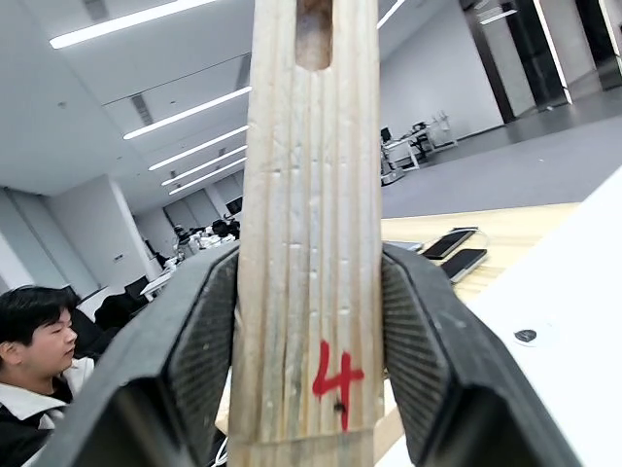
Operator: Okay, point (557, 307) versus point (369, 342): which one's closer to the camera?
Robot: Point (369, 342).
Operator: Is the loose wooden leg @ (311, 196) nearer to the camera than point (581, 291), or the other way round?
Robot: The loose wooden leg @ (311, 196).
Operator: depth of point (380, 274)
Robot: About 8.1 cm.
